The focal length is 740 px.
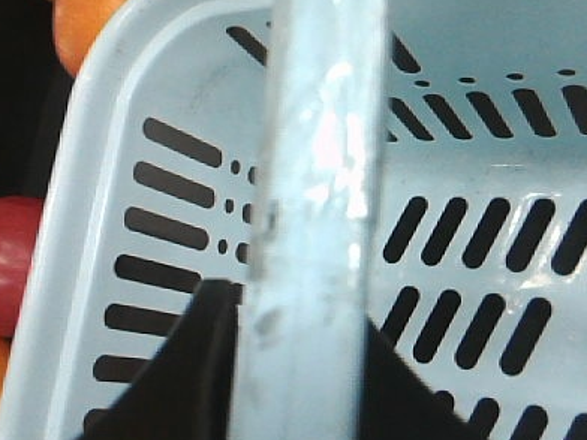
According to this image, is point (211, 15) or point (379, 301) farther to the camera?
point (379, 301)

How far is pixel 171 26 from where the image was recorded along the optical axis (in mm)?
238

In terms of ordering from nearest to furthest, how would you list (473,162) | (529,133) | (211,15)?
(211,15) → (529,133) → (473,162)

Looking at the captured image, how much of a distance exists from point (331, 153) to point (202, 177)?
0.209 metres

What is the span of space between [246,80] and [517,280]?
0.448ft

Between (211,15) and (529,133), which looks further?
(529,133)

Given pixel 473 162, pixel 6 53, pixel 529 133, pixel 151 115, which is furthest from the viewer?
pixel 6 53

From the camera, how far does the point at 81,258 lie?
9.39 inches

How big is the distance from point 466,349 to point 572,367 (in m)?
0.042

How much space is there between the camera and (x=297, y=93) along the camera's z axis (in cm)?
8.0

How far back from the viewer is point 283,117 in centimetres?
8.0

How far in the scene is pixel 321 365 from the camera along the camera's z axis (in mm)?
75

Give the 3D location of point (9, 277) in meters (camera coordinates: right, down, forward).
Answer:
(-0.175, 0.035, 0.460)

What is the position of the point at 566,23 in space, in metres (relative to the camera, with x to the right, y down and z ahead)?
(0.076, -0.055, 0.206)

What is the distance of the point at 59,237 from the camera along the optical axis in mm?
232

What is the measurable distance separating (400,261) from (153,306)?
0.392 ft

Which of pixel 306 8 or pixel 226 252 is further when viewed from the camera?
pixel 226 252

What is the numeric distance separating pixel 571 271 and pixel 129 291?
0.171 meters

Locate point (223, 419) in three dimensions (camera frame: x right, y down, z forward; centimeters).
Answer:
(-0.7, 2.1, 8.0)

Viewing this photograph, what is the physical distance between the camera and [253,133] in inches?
11.82

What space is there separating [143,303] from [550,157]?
0.169 m

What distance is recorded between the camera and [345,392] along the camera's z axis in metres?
0.074

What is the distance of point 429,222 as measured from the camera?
12.91 inches
